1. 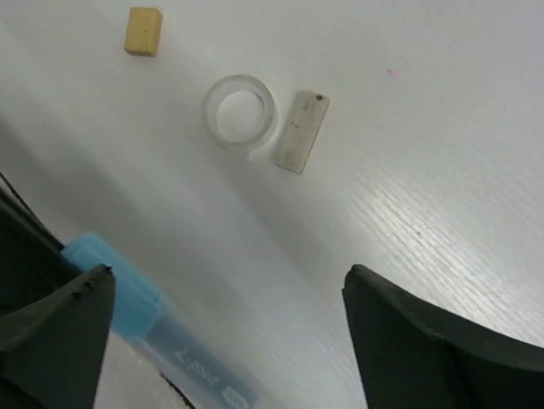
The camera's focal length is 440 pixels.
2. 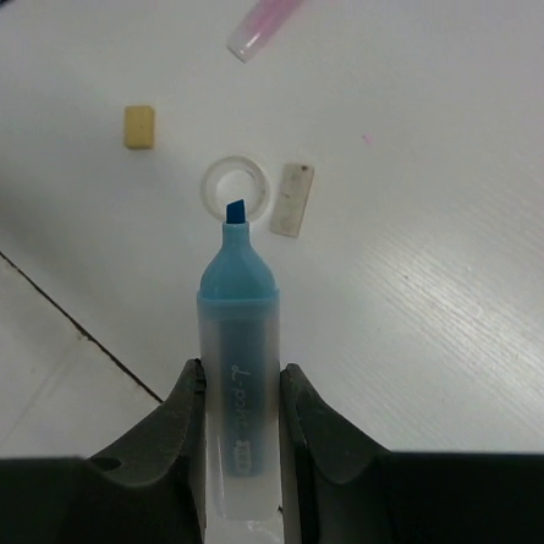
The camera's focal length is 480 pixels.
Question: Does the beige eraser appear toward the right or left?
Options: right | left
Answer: left

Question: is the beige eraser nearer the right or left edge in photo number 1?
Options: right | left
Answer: left

